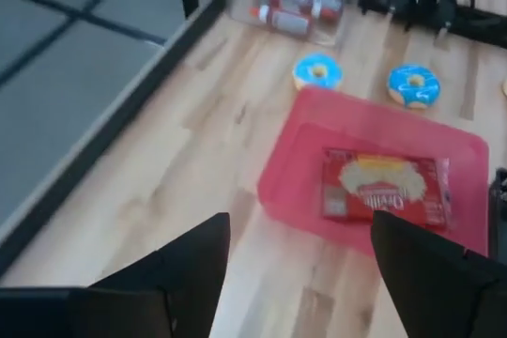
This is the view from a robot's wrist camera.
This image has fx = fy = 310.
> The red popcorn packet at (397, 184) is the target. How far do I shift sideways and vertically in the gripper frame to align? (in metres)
0.150 metres to the right and 0.099 metres down
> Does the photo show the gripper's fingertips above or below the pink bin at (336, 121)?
below
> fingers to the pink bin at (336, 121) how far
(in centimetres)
36.4 centimetres
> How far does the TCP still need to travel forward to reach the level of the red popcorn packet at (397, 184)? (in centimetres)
28.0 centimetres
